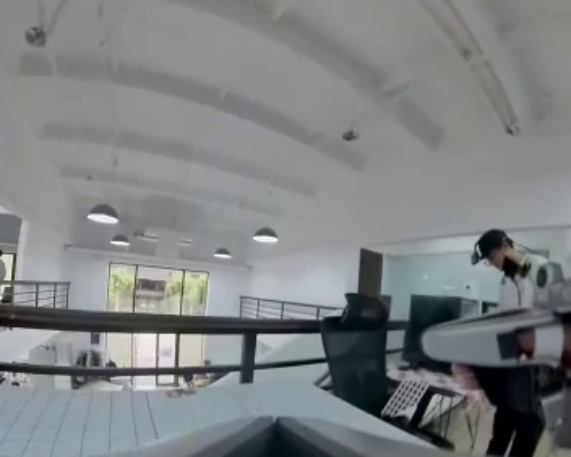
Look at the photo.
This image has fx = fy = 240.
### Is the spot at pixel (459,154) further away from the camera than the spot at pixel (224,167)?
no

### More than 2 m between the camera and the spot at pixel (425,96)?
yes

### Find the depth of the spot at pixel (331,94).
approximately 2.90 m

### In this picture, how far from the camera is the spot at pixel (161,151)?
approximately 3.55 m

